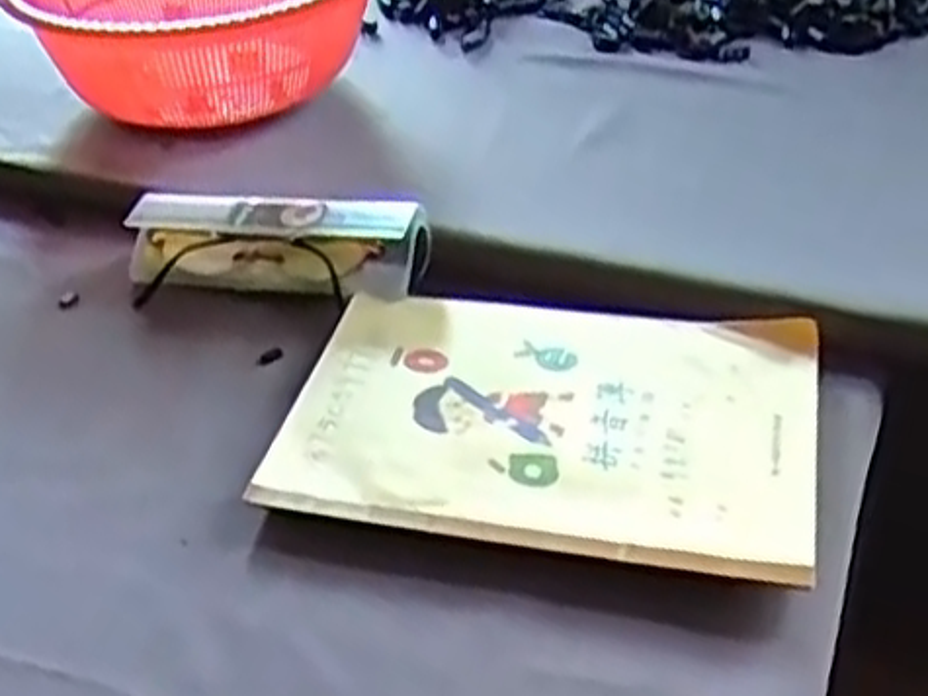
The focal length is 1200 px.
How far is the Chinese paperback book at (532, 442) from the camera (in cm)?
48.6
